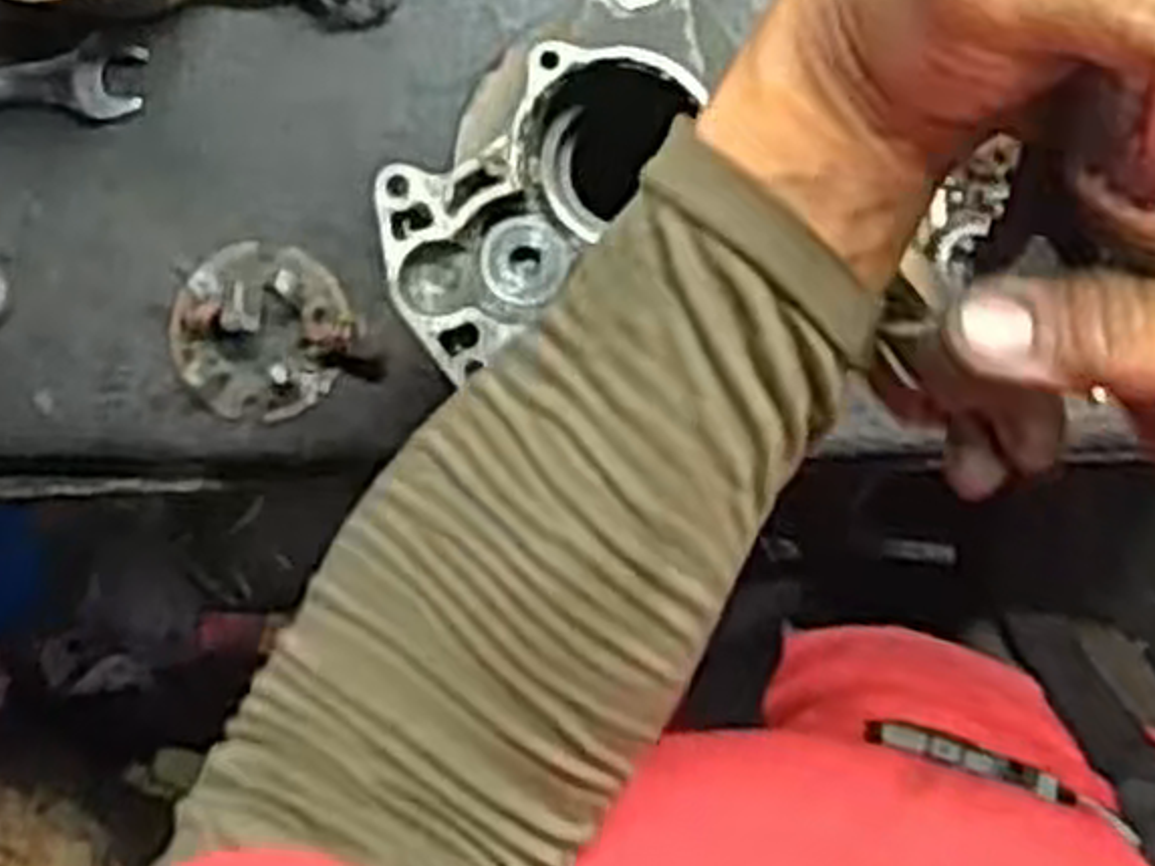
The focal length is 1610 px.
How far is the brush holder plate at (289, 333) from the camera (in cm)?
63.6
